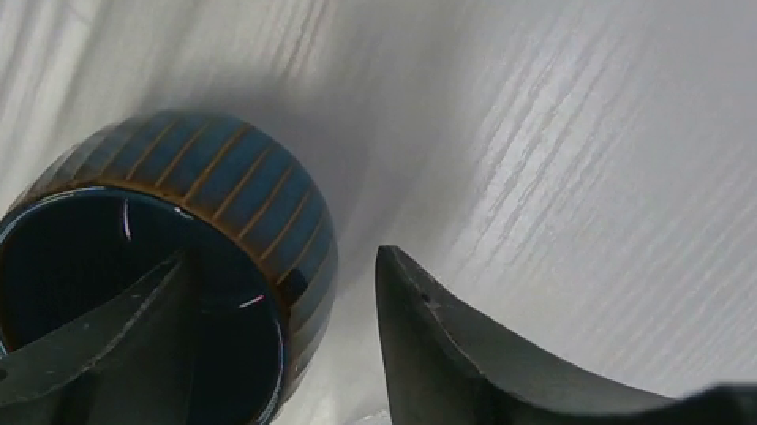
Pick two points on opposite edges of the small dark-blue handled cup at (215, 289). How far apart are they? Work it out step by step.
Physical size ≈ 7.5 cm
Endpoints: (31, 185), (316, 346)
Apparent size = √((316 - 31)² + (346 - 185)²) = 327 px
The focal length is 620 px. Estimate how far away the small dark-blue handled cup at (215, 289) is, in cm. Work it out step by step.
Depth = focal length · physical size / apparent size = 620 · 7.5 / 327 = 14.2 cm
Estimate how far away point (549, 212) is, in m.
0.177
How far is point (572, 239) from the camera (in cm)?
17.9
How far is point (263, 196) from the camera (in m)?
0.140
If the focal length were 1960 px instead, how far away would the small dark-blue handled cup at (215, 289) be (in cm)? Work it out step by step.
Depth = focal length · physical size / apparent size = 1960 · 7.5 / 327 = 45.0 cm
